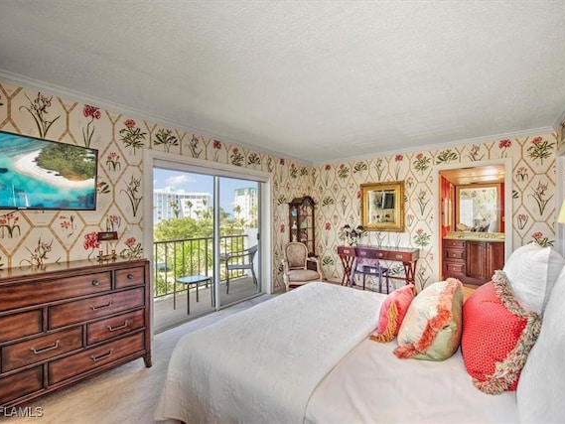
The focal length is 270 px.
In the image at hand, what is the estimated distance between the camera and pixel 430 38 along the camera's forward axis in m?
1.61

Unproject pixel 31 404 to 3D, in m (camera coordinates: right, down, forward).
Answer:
(-1.81, 1.39, 2.01)

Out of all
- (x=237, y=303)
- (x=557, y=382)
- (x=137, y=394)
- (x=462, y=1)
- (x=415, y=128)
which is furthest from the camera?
(x=237, y=303)

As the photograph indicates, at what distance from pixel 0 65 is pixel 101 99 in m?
0.66

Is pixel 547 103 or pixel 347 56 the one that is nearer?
pixel 347 56

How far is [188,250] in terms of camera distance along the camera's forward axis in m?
4.11

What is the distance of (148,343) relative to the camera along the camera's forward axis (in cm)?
251

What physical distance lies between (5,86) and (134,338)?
2.27m

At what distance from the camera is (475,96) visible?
2418mm

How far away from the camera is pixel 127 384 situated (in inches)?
88.4

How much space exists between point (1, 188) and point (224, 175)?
223cm

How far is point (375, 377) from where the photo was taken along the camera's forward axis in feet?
4.07

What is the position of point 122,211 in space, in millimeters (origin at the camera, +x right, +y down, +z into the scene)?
(-1645, -11, 2846)

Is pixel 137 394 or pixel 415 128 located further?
pixel 415 128

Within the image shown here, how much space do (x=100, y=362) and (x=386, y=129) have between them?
3781 millimetres

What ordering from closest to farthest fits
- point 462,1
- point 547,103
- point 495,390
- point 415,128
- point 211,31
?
1. point 495,390
2. point 462,1
3. point 211,31
4. point 547,103
5. point 415,128

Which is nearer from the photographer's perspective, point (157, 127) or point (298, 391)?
point (298, 391)

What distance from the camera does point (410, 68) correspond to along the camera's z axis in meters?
1.94

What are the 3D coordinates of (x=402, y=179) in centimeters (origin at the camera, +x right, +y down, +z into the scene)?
(204, -55, 447)

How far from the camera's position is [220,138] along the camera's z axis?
3754 mm

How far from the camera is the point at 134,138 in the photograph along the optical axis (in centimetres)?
294

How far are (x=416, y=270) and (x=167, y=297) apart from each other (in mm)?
3942

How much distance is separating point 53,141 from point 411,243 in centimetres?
474
